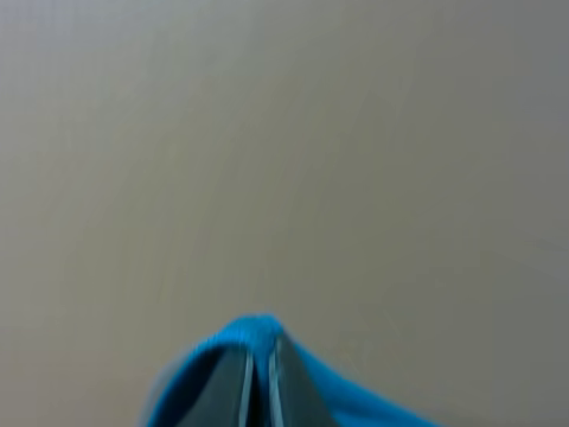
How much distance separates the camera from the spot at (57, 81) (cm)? 20.8
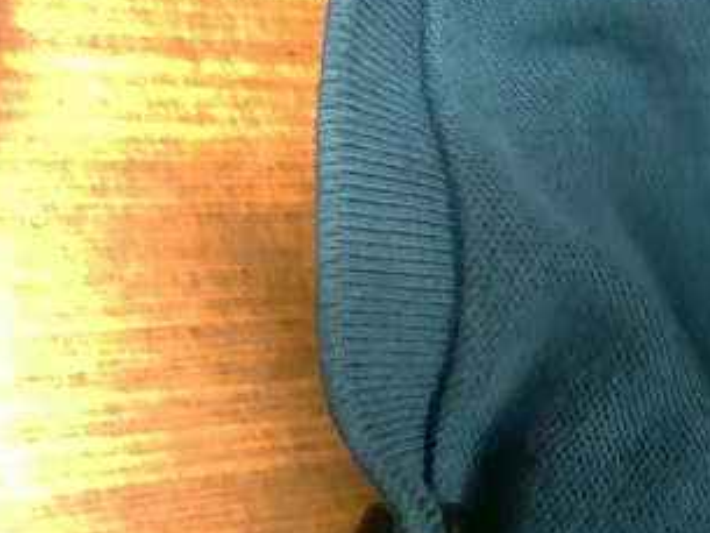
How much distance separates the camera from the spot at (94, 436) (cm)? 9.5
